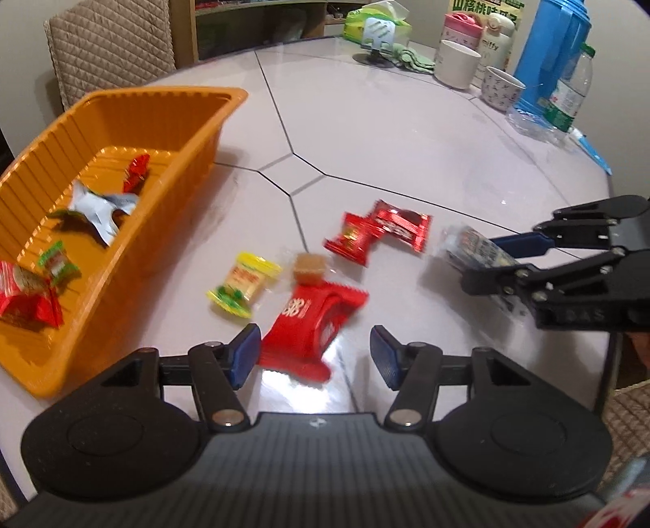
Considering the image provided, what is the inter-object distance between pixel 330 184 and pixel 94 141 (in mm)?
279

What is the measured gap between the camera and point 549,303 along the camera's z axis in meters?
0.118

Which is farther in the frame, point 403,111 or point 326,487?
point 403,111

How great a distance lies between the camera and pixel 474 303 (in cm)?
21.2

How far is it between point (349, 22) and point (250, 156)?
0.569 meters

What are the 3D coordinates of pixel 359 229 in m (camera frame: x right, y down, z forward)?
(0.031, -0.020, 0.218)

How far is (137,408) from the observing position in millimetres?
56

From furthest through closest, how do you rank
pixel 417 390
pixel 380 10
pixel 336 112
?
pixel 380 10 > pixel 336 112 > pixel 417 390

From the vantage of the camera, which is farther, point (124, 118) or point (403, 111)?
point (403, 111)

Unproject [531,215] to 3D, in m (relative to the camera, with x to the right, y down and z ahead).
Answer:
(0.251, -0.048, 0.288)

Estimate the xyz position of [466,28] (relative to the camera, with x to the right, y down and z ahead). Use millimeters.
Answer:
(318, -486, 447)

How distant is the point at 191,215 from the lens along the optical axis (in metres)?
0.235

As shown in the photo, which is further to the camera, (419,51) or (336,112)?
(419,51)

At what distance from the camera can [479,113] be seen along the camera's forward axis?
437 mm

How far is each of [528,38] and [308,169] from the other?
0.621 m

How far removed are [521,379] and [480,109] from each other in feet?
1.793

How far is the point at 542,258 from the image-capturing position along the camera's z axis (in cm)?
25.0

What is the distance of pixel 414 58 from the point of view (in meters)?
0.490

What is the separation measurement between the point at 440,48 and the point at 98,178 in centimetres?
60.0

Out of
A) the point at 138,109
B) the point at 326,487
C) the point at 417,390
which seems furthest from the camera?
the point at 138,109

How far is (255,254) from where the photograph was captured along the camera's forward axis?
21.9 centimetres

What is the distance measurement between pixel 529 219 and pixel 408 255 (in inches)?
7.15

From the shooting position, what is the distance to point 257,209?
0.245 metres
